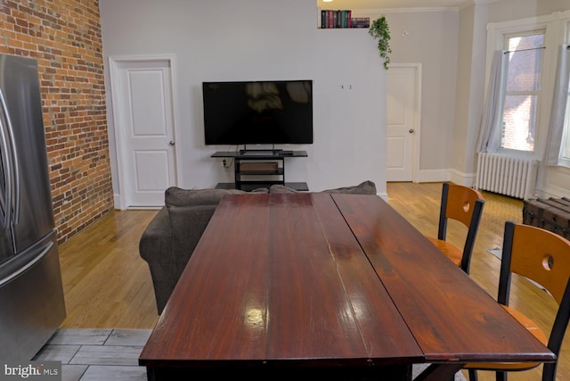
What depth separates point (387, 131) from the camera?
7.36 meters

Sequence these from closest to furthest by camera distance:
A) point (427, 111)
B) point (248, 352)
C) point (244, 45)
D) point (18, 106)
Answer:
point (248, 352) → point (18, 106) → point (244, 45) → point (427, 111)

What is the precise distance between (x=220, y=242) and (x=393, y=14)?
6330 mm

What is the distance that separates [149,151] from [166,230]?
3371 mm

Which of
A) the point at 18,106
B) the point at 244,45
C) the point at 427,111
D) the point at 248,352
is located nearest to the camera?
the point at 248,352

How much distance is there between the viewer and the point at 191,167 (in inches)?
229

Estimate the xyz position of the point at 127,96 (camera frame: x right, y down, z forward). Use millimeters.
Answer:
(-2058, -1225, 5676)

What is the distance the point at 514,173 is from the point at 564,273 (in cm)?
511

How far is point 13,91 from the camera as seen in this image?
222 centimetres

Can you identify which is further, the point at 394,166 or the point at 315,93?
the point at 394,166

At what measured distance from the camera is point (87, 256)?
4.04m

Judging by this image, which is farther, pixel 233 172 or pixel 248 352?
pixel 233 172

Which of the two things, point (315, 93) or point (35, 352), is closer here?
point (35, 352)

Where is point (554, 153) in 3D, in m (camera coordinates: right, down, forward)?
(3.37, -0.47, 5.43)

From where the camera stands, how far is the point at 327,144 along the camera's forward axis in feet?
19.0

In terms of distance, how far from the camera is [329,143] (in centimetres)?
580

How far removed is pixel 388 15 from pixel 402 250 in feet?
20.5

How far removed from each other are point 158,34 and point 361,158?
3.07 meters

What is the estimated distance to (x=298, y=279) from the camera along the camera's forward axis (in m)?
1.32

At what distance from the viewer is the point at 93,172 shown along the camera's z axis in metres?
5.15

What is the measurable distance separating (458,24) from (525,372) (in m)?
6.11

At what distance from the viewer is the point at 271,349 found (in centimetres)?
96

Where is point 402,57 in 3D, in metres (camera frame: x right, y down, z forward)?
(1.90, -2.15, 7.03)
